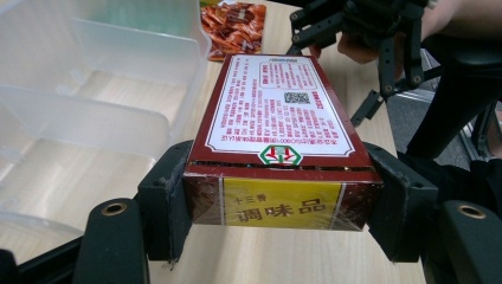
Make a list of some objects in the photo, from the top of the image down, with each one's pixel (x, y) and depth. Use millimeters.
red food packet: [236, 27]; 367 mm
black chair: [470, 84]; 368 mm
clear plastic container: [92, 92]; 272 mm

